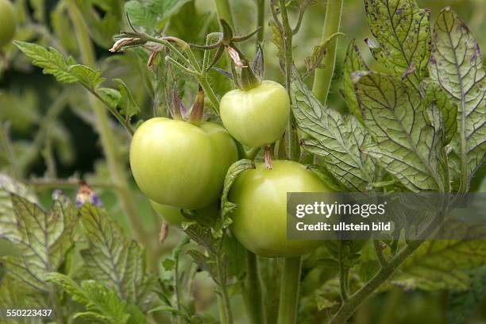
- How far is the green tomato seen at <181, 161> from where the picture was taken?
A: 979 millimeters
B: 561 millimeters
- B
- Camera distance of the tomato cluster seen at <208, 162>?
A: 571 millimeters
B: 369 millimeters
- A
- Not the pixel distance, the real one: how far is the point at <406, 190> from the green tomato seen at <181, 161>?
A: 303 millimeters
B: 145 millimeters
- B
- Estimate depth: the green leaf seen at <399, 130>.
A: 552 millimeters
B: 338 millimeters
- A
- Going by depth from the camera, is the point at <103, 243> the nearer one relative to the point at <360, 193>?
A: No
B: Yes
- A
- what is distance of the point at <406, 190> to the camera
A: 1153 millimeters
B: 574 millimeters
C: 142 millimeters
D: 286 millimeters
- B
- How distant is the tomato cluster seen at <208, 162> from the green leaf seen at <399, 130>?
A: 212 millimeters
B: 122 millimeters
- B
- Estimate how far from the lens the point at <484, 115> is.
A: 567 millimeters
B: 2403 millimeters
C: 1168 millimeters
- A
